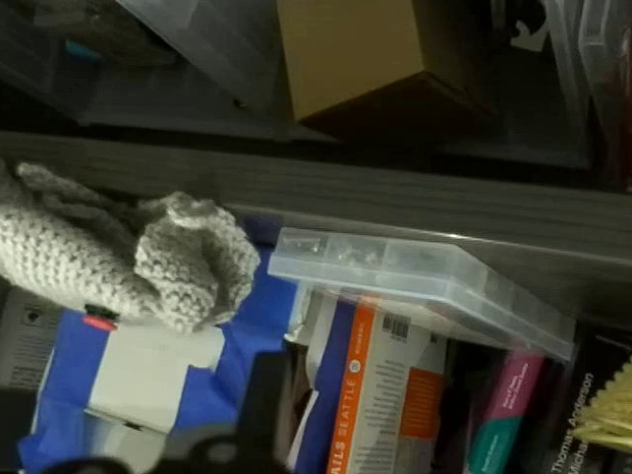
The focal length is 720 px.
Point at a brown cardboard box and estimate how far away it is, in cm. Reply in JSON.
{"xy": [379, 30], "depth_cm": 46.1}
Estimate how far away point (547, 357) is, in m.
0.432
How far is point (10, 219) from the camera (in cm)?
33.6
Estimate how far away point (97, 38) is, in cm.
67.3
